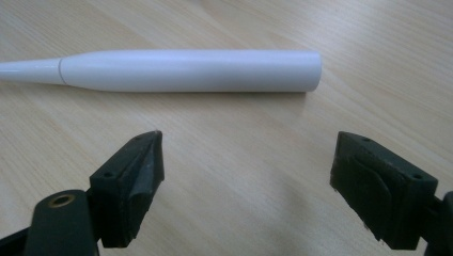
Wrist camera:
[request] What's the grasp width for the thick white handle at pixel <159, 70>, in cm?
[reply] 2.4 cm.
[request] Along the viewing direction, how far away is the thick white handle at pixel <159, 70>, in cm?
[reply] 13.3 cm.
